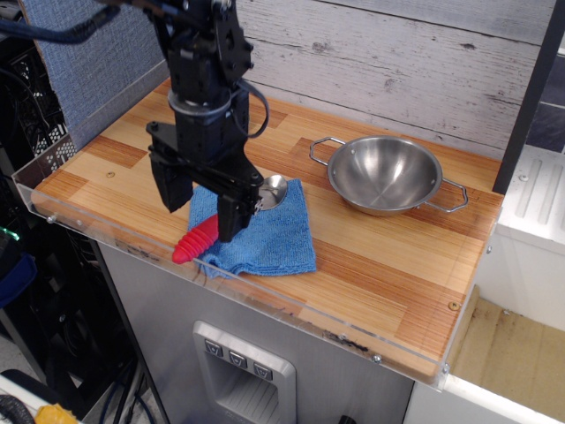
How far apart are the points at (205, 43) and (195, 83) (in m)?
0.024
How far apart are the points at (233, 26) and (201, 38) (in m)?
0.027
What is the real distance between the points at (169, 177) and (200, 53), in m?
0.116
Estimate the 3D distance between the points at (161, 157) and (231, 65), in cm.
10.0
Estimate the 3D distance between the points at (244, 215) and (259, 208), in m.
0.033
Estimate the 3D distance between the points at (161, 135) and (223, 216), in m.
0.073
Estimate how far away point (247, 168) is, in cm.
36.1
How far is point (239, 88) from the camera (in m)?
0.351
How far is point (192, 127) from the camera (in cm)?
34.5
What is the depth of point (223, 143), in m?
0.364
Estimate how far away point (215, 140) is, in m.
0.354
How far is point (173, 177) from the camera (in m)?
0.402
